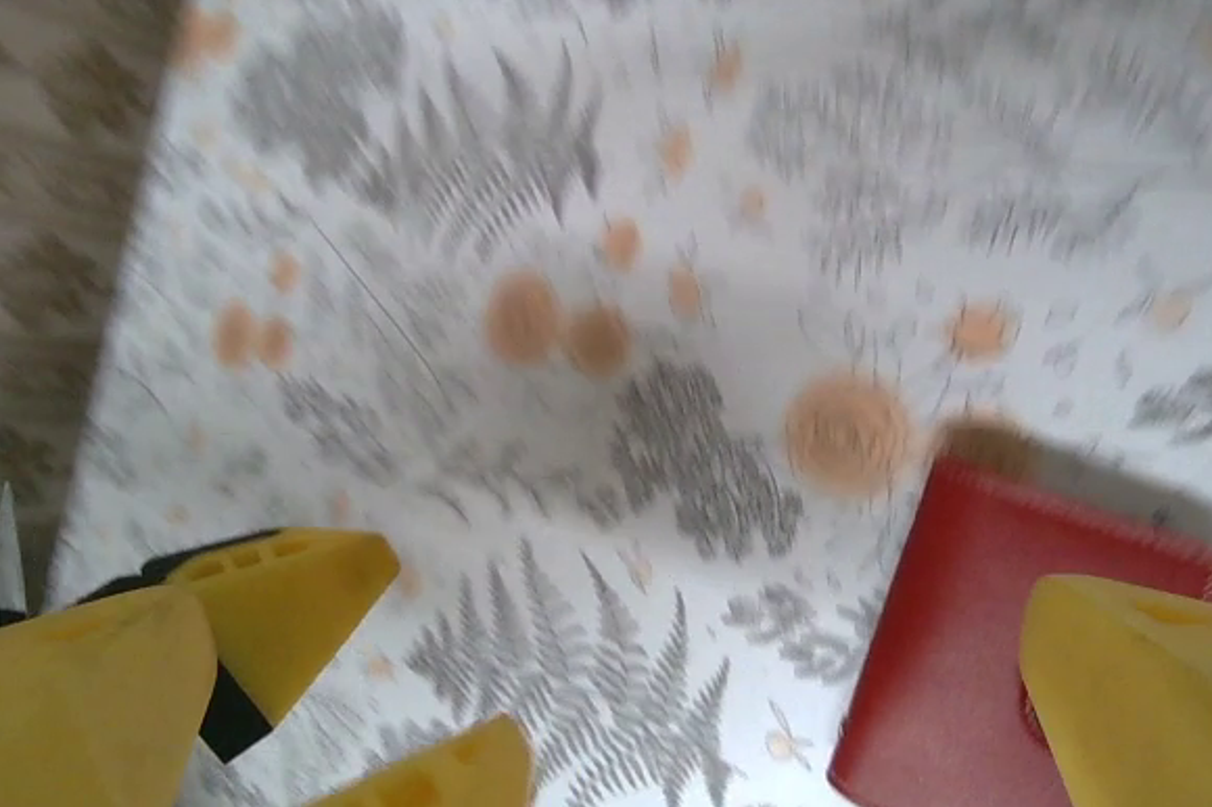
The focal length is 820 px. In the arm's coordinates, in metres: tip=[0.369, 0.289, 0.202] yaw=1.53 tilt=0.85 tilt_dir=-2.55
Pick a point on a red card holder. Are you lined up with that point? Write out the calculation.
Red card holder: at (939, 736)
Where the gripper would land if it went straight down: (949, 533)
Error right in the picture: about -0.009 m
Error up in the picture: about -0.054 m
Picture right, in the arm's axes = (cos(yaw), sin(yaw)) = (cos(1.53), sin(1.53)) = (0.041, 0.999)
Picture up, in the arm's axes = (-sin(yaw), cos(yaw)) = (-0.999, 0.041)
Move = error right * picture right + error up * picture up = -0.009 * (0.041, 0.999) + (-0.054) * (-0.999, 0.041) = (0.054, -0.011) m
New position = tip + move = (0.369, 0.289) + (0.054, -0.011) = (0.423, 0.278) m
Length of the move = sqrt(0.054^2 + (-0.011)^2) = 0.055 m
Lined up (within 0.02 m)? 0.055 >= 0.02, so no
